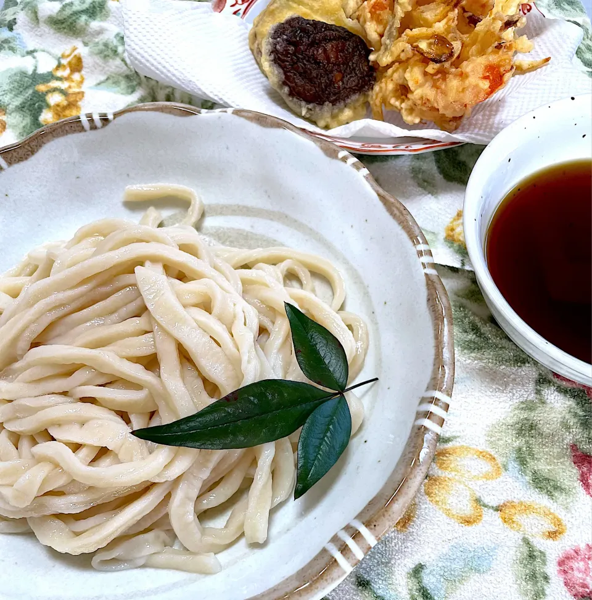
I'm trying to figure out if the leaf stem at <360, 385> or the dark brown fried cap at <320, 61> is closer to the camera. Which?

That would be the leaf stem.

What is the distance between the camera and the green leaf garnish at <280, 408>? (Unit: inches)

The depth is 12 inches.

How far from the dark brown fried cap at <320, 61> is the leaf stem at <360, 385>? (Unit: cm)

It comes to 19 centimetres.

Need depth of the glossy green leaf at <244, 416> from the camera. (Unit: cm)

The depth is 29 centimetres.

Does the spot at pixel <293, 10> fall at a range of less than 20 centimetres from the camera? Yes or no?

no

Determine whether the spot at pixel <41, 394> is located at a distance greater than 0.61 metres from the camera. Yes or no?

no

